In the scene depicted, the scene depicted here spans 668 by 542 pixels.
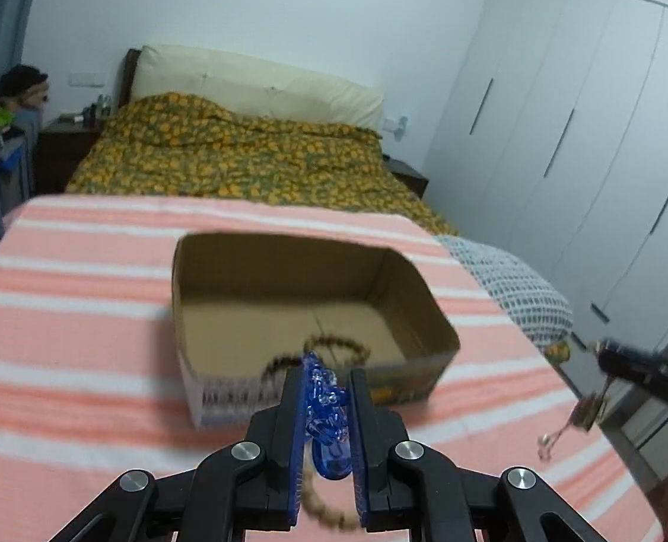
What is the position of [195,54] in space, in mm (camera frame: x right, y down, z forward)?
(-811, -1301, 1792)

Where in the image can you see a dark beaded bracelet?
(330, 341)

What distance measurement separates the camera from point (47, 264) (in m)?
0.384

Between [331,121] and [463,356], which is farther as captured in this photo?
[331,121]

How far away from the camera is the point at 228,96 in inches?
76.55

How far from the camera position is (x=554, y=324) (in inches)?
38.44

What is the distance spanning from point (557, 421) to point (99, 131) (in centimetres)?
236.3

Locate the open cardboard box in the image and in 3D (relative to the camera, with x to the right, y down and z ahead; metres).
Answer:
(216, 398), at (-0.093, 0.101, 0.267)

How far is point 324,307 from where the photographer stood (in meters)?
0.494

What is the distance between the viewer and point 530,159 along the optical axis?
2039 mm

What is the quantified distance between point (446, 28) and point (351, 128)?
1.239 metres

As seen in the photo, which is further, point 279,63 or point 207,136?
point 279,63

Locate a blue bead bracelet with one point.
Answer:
[326, 424]

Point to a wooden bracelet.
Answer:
(326, 513)

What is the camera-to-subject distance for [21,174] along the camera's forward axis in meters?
1.478

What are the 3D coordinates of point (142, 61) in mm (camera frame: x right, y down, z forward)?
(-1112, -1254, 1681)

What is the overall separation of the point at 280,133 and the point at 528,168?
1.576 m

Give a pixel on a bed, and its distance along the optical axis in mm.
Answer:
(237, 155), 1808 mm

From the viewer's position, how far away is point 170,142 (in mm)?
1681

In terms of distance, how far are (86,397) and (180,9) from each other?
231.8 cm

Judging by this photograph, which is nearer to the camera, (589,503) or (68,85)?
(589,503)

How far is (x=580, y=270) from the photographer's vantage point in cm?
172.8
